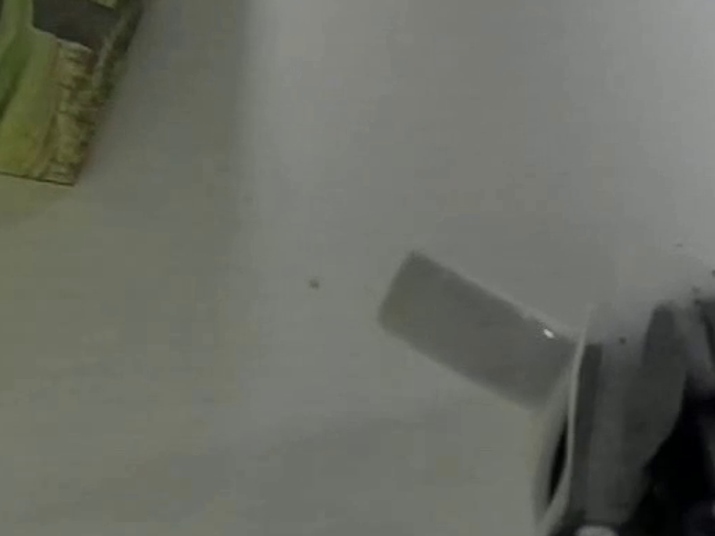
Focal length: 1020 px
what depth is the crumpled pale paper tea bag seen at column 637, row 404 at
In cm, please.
14.4
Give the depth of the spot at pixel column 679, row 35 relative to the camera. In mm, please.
258
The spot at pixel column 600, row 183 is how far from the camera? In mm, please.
263
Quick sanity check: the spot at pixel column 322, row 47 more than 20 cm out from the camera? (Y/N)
Y.
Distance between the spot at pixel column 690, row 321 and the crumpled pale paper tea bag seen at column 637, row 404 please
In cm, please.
1.5
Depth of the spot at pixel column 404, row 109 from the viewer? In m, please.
0.271
